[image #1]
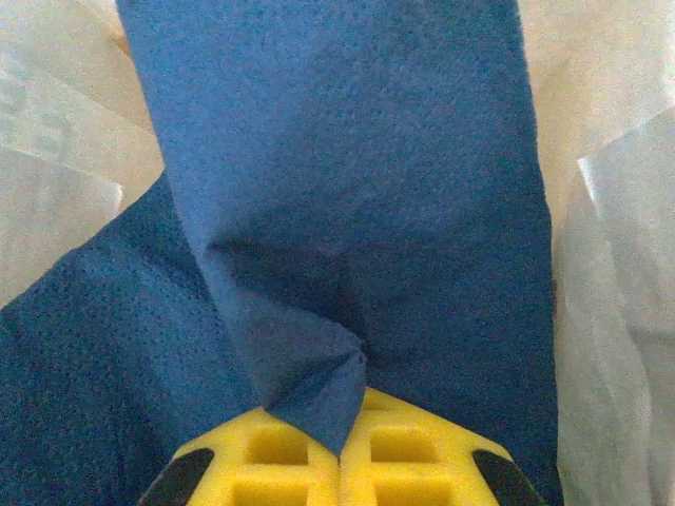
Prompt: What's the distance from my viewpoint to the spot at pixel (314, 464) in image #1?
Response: 2.4 in

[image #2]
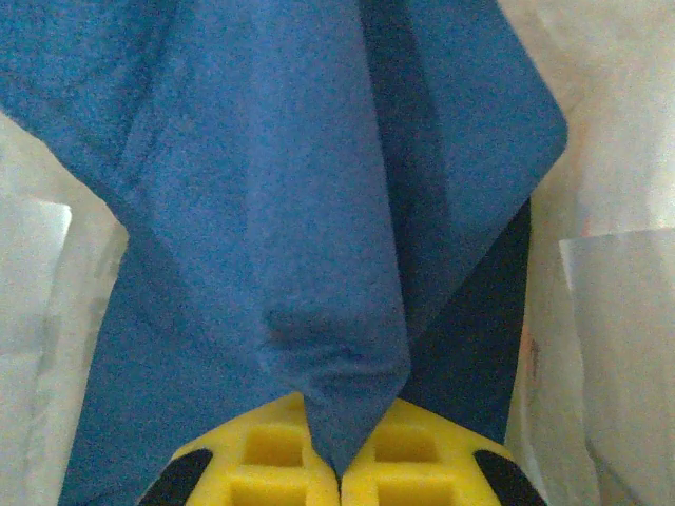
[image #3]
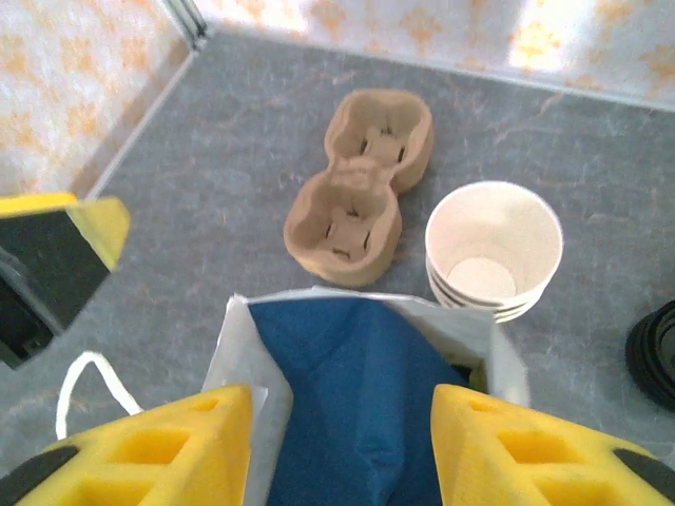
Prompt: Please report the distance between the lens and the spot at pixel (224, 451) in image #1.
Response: 2.5 in

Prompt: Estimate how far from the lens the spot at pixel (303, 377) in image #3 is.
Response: 8.9 in

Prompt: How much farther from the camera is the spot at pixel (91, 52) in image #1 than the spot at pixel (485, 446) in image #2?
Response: 1.0 in

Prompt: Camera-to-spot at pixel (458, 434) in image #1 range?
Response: 2.7 in

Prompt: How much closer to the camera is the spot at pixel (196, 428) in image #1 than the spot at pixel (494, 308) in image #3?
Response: 7.1 in

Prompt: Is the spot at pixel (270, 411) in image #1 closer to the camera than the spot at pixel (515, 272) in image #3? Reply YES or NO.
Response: YES

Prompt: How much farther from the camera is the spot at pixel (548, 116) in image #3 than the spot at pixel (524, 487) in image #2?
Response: 16.9 in

